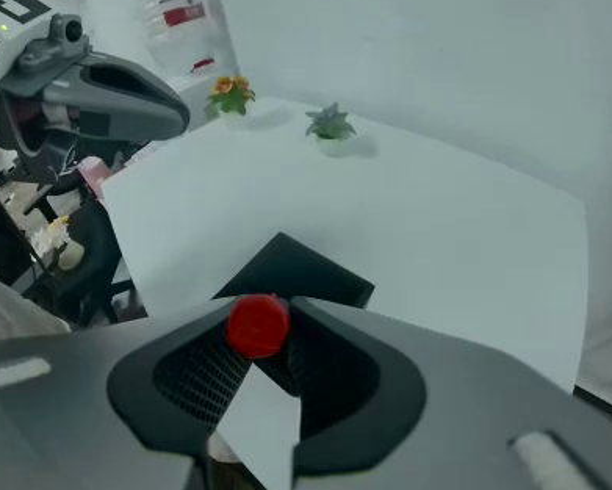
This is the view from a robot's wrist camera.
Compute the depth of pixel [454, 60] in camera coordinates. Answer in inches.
13.3 in
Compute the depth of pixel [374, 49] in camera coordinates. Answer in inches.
16.3 in
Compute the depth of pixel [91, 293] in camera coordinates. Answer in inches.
29.7 in
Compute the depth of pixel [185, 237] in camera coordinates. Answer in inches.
14.2 in
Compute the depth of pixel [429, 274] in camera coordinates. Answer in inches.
11.9 in
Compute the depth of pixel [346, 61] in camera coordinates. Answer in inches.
18.7 in
